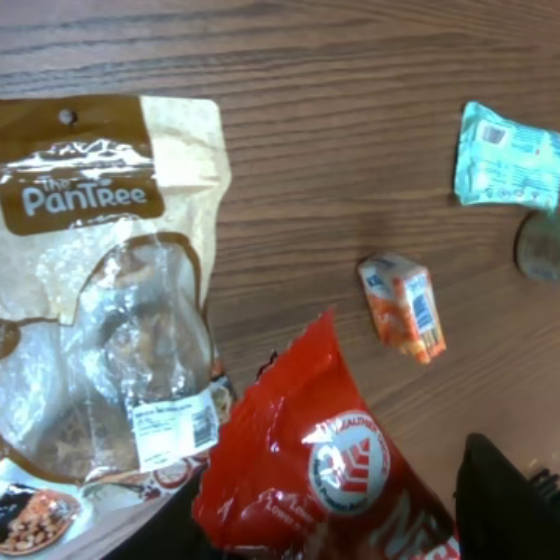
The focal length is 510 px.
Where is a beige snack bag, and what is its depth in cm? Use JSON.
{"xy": [44, 196], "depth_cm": 23.0}
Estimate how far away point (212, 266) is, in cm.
30.6
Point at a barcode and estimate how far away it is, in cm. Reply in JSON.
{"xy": [203, 419], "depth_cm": 29.4}
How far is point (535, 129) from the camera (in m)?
0.44
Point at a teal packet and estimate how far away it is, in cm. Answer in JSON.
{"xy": [511, 154], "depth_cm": 43.2}
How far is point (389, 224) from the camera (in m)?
0.39
